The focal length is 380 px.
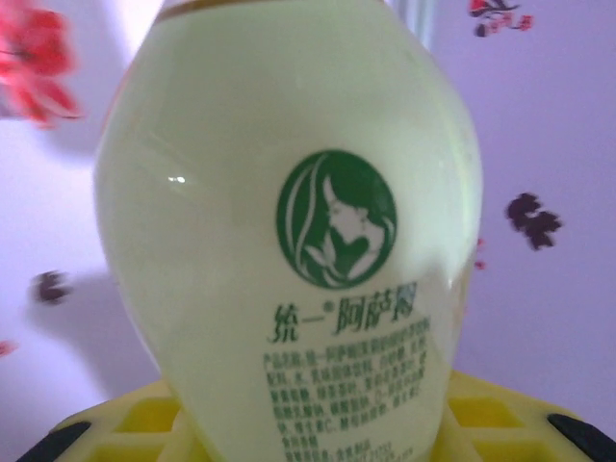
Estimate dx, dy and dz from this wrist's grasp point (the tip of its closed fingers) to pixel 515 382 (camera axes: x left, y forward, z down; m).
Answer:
(-0.233, 0.333, 0.137)

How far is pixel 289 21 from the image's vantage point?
0.061 meters

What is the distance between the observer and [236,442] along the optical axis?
6.0cm

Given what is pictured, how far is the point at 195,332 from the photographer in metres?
0.060

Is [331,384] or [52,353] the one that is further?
[52,353]

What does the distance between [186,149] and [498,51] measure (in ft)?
1.252

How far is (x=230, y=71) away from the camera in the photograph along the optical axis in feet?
0.196

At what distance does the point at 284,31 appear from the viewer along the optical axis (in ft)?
0.200

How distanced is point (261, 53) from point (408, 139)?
2.8 centimetres

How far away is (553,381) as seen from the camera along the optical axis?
14.89 inches

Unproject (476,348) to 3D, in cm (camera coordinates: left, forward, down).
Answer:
(-21.0, 47.1, 14.8)

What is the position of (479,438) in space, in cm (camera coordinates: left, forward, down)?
(-2.6, 5.8, 3.2)

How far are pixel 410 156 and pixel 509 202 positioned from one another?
364 mm

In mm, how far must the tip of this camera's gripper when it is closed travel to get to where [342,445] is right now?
34

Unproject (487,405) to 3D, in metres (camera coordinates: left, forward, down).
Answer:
(-0.032, 0.067, 0.031)

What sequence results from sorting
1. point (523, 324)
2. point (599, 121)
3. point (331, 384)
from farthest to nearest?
1. point (523, 324)
2. point (599, 121)
3. point (331, 384)

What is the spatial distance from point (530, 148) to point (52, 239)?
469 mm

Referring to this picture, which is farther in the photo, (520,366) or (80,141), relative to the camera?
(520,366)

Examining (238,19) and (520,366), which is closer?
(238,19)

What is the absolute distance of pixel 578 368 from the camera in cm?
34.9

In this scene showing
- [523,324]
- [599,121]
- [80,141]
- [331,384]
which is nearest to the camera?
[331,384]

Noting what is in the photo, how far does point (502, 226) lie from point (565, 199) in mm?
73

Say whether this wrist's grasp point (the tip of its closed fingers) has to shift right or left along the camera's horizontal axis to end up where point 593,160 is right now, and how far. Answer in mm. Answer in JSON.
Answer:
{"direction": "right", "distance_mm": 223}

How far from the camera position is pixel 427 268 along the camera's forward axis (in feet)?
0.209

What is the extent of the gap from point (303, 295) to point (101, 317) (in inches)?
17.80

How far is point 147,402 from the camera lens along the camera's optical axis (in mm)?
70

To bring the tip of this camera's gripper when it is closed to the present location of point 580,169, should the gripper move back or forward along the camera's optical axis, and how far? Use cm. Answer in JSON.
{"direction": "forward", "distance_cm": 21.3}
